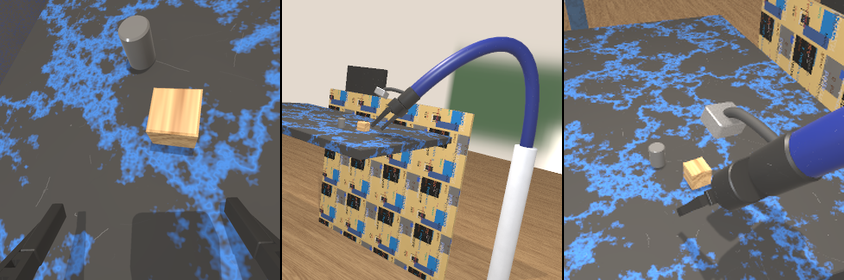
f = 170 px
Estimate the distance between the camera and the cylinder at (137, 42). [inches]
5.3 inches
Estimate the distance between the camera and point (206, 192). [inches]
4.9 inches
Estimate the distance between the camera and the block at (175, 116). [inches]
4.3 inches
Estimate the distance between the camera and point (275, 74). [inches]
5.4 inches
